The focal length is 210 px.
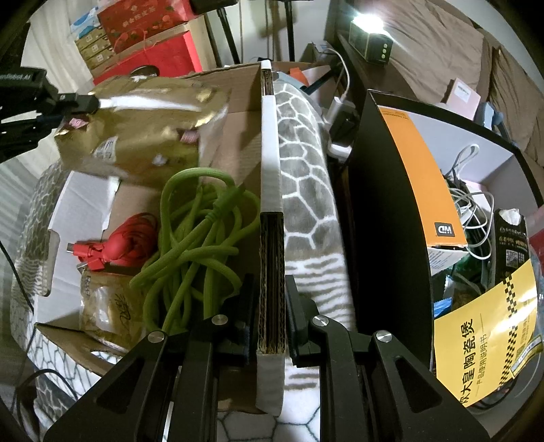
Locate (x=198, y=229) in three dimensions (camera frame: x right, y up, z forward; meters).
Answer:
(-0.040, -0.002, 0.114)

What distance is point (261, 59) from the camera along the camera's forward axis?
0.71 metres

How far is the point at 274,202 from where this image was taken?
0.288 feet

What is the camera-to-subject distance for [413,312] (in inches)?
3.20

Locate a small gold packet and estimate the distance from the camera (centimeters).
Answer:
(109, 313), 10.1 centimeters

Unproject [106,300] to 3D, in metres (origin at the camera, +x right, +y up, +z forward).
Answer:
(-0.109, -0.050, 0.103)

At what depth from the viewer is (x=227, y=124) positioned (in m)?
0.20

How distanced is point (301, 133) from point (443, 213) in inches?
5.84

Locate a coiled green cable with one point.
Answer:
(197, 231)

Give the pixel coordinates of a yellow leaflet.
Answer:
(492, 340)

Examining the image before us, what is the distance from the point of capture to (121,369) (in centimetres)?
4.4

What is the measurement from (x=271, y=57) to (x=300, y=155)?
94.5 cm

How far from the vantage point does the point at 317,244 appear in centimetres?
14.1

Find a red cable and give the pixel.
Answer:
[119, 241]

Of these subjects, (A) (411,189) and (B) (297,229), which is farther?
(B) (297,229)

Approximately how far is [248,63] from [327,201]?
0.15m

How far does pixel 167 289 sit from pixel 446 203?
181 millimetres

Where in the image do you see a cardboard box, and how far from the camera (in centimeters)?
[238, 112], 20.8 centimeters

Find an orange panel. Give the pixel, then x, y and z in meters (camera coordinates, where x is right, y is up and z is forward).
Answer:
(429, 179), at (0.104, 0.030, 0.103)

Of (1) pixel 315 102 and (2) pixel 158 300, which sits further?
(1) pixel 315 102

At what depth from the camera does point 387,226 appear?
0.419 feet

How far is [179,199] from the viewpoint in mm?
147

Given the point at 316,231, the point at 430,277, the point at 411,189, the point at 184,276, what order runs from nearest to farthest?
the point at 430,277
the point at 411,189
the point at 184,276
the point at 316,231
